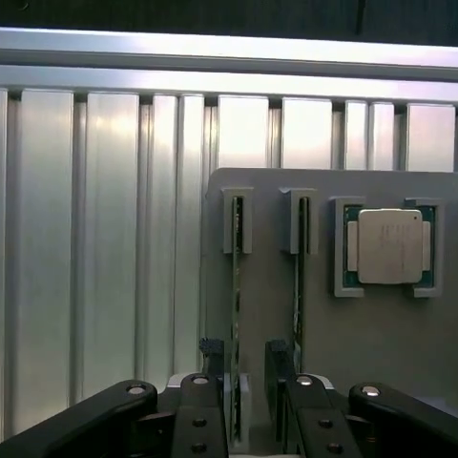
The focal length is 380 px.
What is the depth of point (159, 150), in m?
0.23
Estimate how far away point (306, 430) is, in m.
0.08
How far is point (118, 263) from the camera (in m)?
0.23
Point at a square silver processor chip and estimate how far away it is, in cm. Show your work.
Pixel: (389, 233)
Edge pixels: (390, 209), (390, 283)
Size in the image = 283 - 209 = 74 px
Actual size ≈ 4.3 cm
Depth = focal length * actual size / size in the image = 380 * 4.3 / 74 = 22.1 cm
